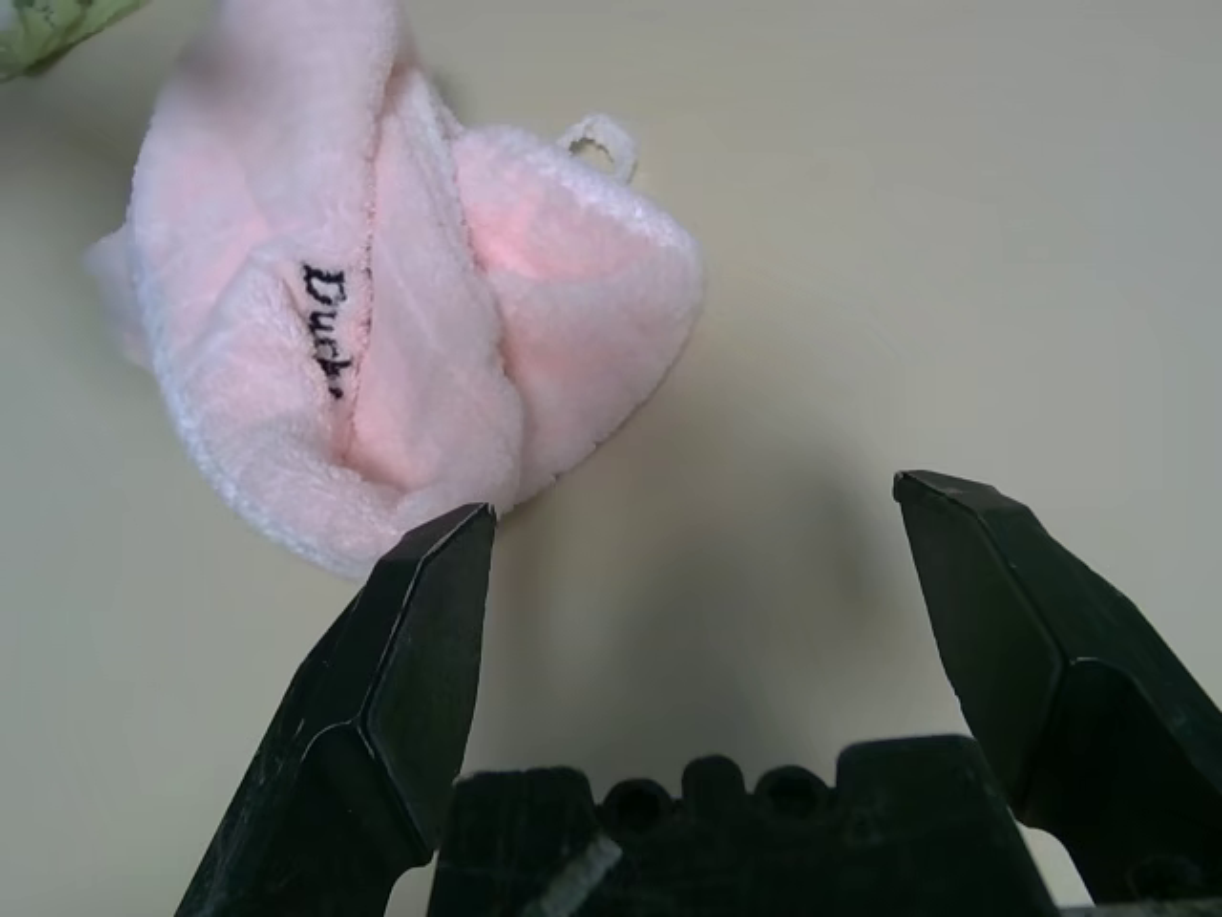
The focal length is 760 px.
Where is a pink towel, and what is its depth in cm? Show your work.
Location: (392, 310)
Edge pixels: (151, 125), (575, 462)
Size in the image = √((575 − 151)² + (462 − 125)²) = 542 px
True size ≈ 12.6 cm
Depth = focal length × true size / size in the image = 760 × 12.6 / 542 = 17.7 cm
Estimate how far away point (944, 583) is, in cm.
10.8
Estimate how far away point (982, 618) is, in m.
0.095
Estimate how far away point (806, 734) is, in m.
0.158
